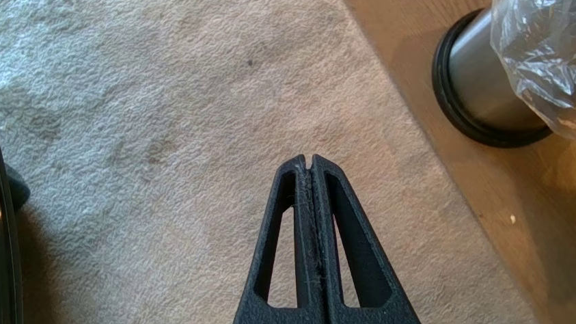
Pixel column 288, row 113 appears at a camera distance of 704 millimetres.
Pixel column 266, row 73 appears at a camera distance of 714 millimetres.
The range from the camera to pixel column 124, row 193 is 658 millimetres.
